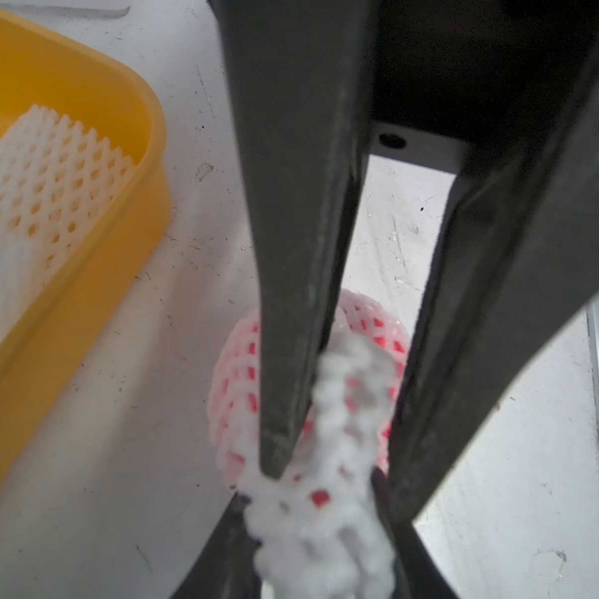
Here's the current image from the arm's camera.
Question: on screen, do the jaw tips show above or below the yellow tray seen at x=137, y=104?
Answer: Below.

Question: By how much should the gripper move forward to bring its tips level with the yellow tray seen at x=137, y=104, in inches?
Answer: Approximately 5.0 in.

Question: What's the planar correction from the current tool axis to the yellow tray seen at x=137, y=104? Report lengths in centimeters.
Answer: 9.0 cm left, 9.2 cm up.

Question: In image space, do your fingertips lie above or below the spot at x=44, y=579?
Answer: Above.

